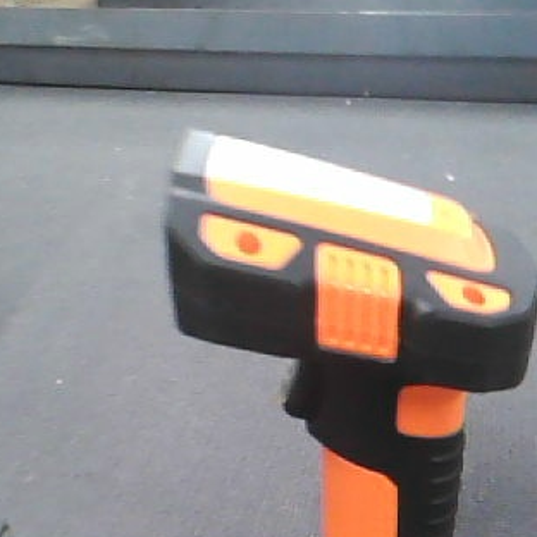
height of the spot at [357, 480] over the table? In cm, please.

It's 8.4 centimetres up.

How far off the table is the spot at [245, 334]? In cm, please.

It's 15.1 centimetres up.

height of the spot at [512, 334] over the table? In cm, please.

Its height is 14.4 centimetres.

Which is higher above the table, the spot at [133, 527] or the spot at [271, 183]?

It's the spot at [271, 183].

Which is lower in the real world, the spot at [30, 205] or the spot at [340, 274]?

It's the spot at [30, 205].

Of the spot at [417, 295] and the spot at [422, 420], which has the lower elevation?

The spot at [422, 420] is lower.

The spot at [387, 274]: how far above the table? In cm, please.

Its height is 16.2 centimetres.

